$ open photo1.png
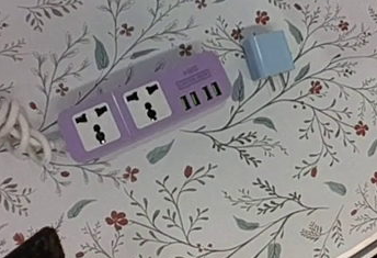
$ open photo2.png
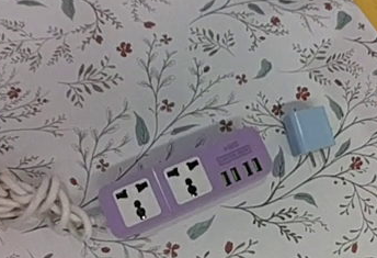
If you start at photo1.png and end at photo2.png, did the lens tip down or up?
up
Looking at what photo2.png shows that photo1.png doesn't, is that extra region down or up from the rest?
up
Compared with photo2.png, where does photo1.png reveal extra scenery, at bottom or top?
bottom
